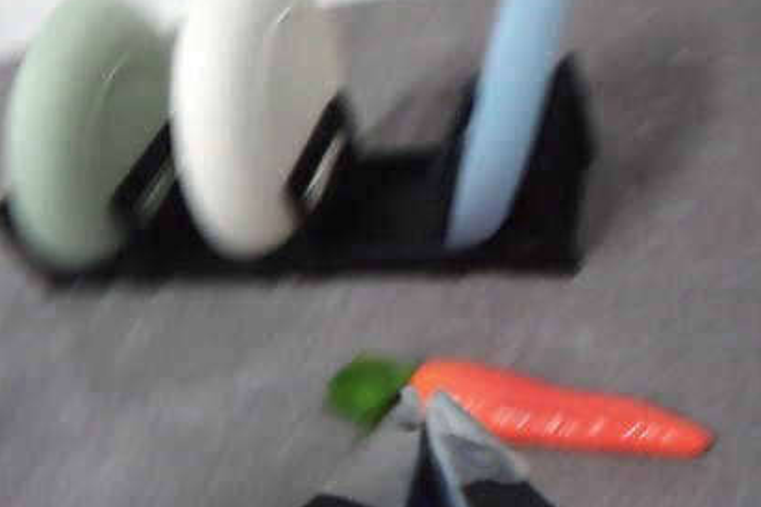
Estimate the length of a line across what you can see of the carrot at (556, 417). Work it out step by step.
Physical span ≈ 13.9 cm
Edge pixels: (410, 384), (706, 451)
Span in the image = √((706 - 410)² + (451 - 384)²) = 303 px
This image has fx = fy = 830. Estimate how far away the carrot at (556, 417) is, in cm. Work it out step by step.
Depth = focal length × physical span / span in the image = 830 × 13.9 / 303 = 38.1 cm
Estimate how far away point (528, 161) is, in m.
0.43
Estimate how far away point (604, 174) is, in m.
0.53
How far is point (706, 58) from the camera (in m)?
0.59
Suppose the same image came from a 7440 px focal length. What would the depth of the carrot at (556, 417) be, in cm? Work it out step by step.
Depth = focal length × physical span / span in the image = 7440 × 13.9 / 303 = 341.3 cm
